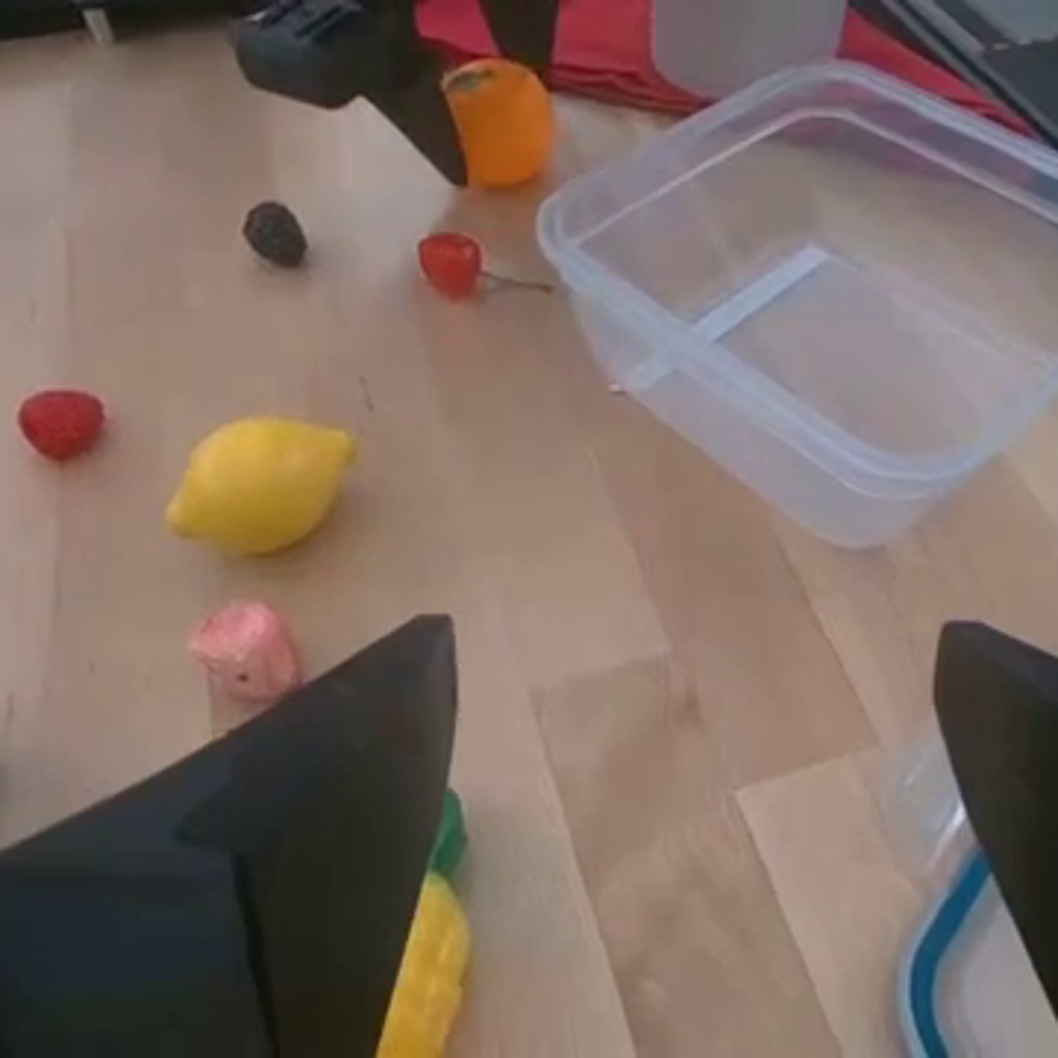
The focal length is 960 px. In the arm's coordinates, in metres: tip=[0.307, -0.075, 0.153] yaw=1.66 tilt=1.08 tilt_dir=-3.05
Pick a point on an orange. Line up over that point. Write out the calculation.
Orange: at (501, 119)
Spot straight below the gripper: (657, 1038)
Error right in the picture ≈ -0.059 m
Error up in the picture ≈ 0.354 m
Picture right, in the arm's axes = (cos(yaw), sin(yaw)) = (cos(1.66), sin(1.66)) = (-0.089, 0.996)
Picture up, in the arm's axes = (-sin(yaw), cos(yaw)) = (-0.996, -0.089)
Move = error right × picture right + error up × picture up = -0.059 × (-0.089, 0.996) + 0.354 × (-0.996, -0.089) = (-0.347, -0.090) m
Target = tip + move = (0.307, -0.075) + (-0.347, -0.090) = (-0.040, -0.165) m
Length of the move = √((-0.347)² + (-0.090)²) = 0.358 m
Lined up before moving (within 0.02 m)? 0.358 ≥ 0.02, so no
